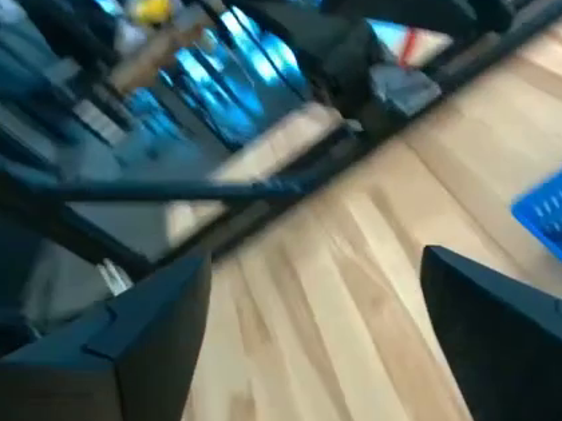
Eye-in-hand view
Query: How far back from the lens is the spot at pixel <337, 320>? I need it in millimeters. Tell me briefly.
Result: Looks like 438 mm.
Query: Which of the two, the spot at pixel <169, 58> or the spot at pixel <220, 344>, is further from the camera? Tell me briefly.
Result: I think the spot at pixel <169, 58>.
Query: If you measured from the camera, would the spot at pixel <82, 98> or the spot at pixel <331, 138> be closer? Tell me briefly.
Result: The spot at pixel <331, 138> sits closer.
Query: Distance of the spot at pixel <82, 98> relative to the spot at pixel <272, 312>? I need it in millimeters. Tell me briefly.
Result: Roughly 1427 mm.
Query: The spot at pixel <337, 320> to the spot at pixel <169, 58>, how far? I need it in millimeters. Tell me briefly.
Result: About 1265 mm, straight-line.
